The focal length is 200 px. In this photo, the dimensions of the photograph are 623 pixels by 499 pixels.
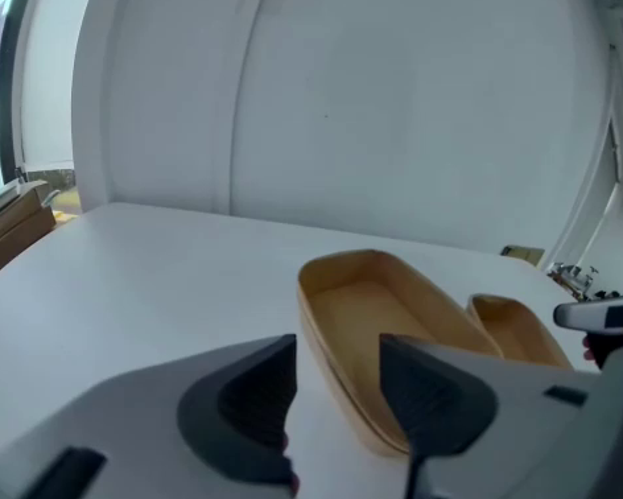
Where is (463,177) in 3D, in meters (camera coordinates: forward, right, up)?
(0.430, 0.419, 0.200)

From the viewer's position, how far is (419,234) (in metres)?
0.511

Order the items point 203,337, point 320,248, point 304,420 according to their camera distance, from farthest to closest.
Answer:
point 320,248 > point 203,337 > point 304,420

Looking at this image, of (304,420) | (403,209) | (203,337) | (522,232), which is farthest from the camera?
(522,232)

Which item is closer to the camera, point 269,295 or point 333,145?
point 269,295

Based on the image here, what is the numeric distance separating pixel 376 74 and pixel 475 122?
30.4 cm

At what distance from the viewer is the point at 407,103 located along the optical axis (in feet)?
1.062

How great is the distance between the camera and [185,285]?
0.767 feet

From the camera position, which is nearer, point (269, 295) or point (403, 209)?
point (269, 295)

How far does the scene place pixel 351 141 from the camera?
36.5cm

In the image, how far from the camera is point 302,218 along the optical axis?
0.448 m

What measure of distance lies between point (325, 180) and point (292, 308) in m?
0.280

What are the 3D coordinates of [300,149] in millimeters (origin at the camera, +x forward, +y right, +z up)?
(368, -26, 196)

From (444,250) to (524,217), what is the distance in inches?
24.55

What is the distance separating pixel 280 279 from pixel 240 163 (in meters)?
0.252

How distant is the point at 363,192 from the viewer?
42.7 cm

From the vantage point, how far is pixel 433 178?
0.423 metres

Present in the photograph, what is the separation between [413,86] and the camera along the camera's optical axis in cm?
30.3

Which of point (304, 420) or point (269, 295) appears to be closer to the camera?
point (304, 420)

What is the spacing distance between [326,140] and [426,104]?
24.5cm

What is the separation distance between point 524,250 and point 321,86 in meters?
1.192

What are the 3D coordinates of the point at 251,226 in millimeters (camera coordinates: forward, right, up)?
(368, -112, 42)

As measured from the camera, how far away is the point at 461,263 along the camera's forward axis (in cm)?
37.1
